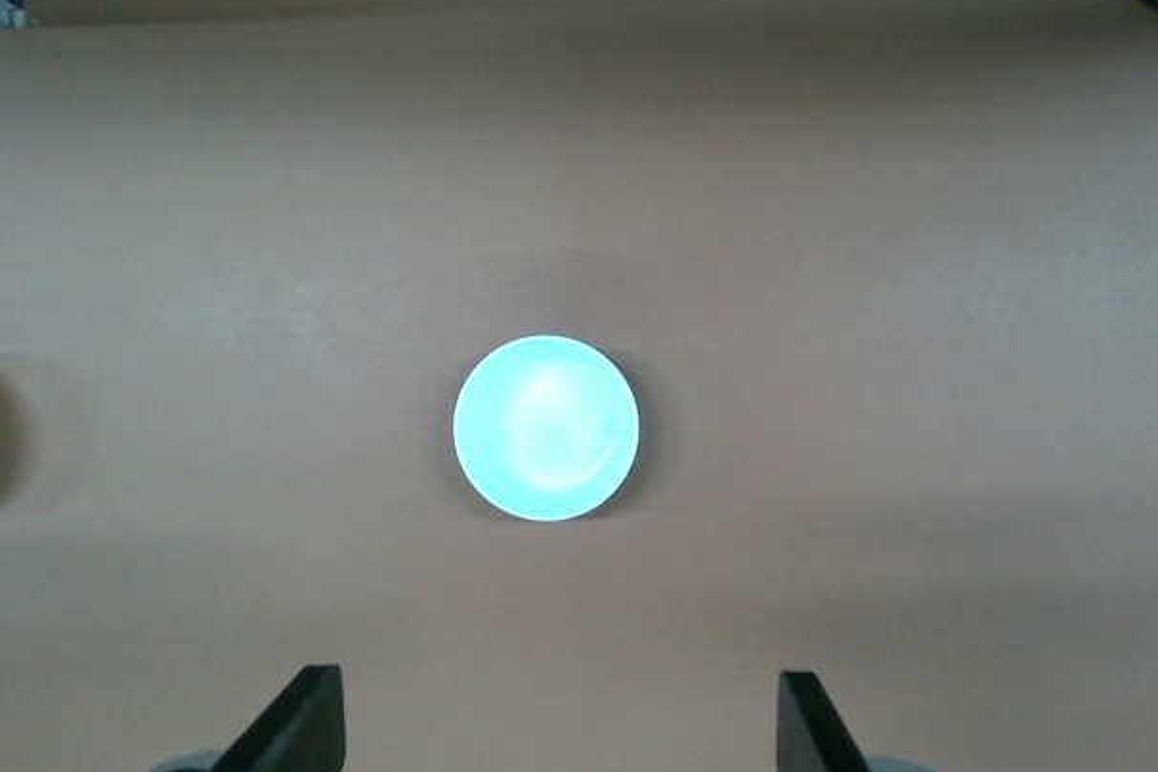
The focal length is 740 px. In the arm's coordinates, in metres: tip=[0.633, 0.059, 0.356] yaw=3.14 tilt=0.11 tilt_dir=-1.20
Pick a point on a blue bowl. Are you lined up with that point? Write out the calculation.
Blue bowl: pixel (549, 427)
Going straight down, the gripper lands at: (618, 497)
Error right in the picture ≈ -0.047 m
Error up in the picture ≈ 0.051 m
Picture right, in the arm's axes = (cos(yaw), sin(yaw)) = (cos(3.14), sin(3.14)) = (-1.000, 0.002)
Picture up, in the arm's axes = (-sin(yaw), cos(yaw)) = (-0.002, -1.000)
Move = error right × picture right + error up × picture up = -0.047 × (-1.000, 0.002) + 0.051 × (-0.002, -1.000) = (0.047, -0.051) m
New position = tip + move = (0.633, 0.059) + (0.047, -0.051) = (0.680, 0.008) m
Distance to move = √(0.047² + (-0.051)²) = 0.069 m
Lined up (within 0.02 m)? 0.069 ≥ 0.02, so no
